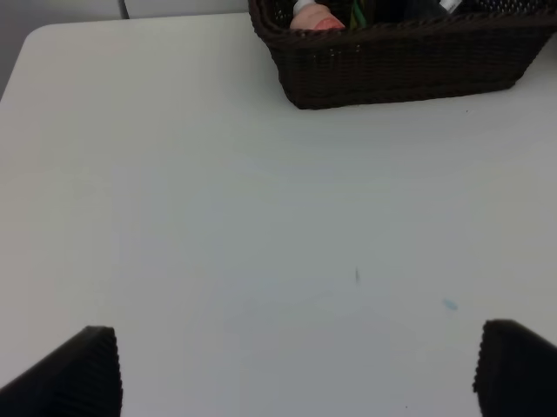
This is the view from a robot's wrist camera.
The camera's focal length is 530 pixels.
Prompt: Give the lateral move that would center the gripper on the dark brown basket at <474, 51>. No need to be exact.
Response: Best guess: 6 in to the right.

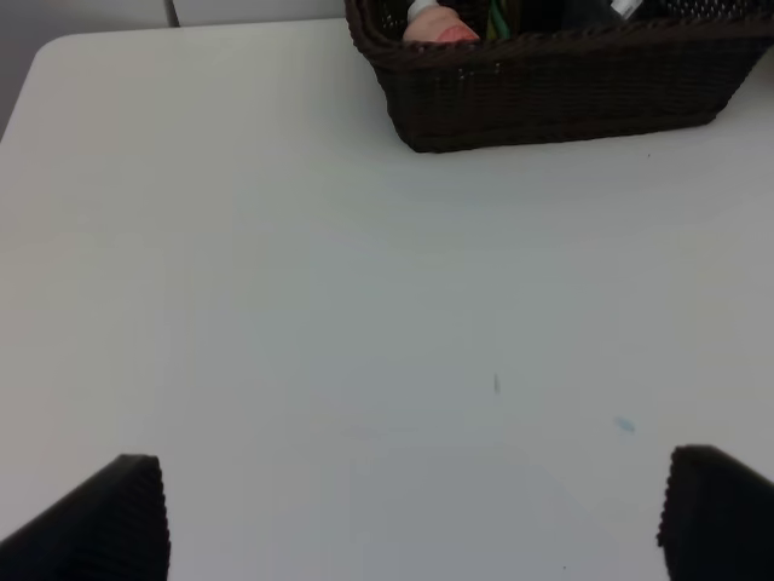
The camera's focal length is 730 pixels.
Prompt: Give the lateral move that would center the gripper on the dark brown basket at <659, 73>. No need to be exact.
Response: Best guess: 6 in to the right.

